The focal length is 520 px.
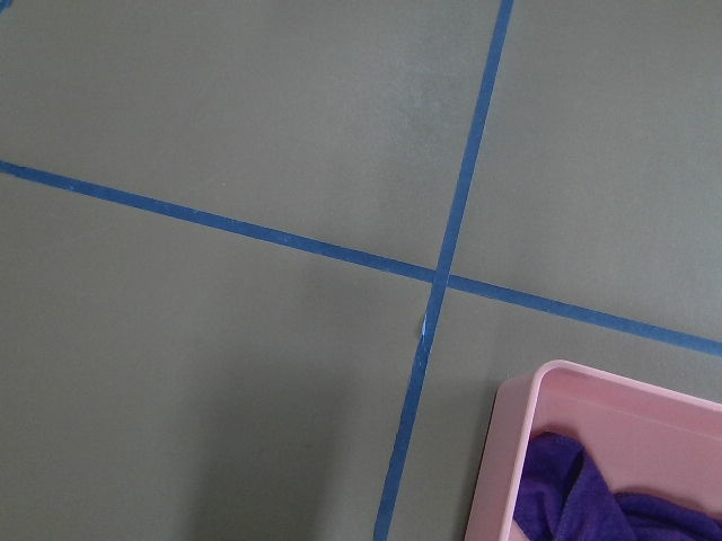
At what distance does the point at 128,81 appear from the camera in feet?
1.362

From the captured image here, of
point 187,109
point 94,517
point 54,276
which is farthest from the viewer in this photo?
point 187,109

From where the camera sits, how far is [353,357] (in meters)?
0.374

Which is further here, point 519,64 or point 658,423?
point 519,64

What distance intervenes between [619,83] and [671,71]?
4.5 centimetres

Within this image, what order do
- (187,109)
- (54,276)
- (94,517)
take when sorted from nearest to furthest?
1. (94,517)
2. (54,276)
3. (187,109)

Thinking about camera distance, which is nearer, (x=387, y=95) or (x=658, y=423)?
(x=658, y=423)

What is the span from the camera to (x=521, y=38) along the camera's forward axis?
42.4 centimetres

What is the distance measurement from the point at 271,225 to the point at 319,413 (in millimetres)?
142

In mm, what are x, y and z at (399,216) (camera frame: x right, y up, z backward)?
(28, 39, -395)

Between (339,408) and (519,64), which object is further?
(519,64)

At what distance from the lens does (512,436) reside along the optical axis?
28.9cm

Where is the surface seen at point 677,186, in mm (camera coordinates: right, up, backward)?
(242, 63, -400)

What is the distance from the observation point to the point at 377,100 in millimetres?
413

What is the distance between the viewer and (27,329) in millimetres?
376

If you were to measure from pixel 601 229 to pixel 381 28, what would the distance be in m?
0.236

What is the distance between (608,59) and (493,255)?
0.192 meters

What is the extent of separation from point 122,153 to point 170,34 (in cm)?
10.8

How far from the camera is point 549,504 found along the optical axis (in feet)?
1.111

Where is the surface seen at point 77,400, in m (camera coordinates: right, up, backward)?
(-0.201, -0.093, -0.367)

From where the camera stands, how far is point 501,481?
28.6 centimetres

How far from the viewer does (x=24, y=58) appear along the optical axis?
1.375 feet

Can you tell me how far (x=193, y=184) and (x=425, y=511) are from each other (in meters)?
0.291
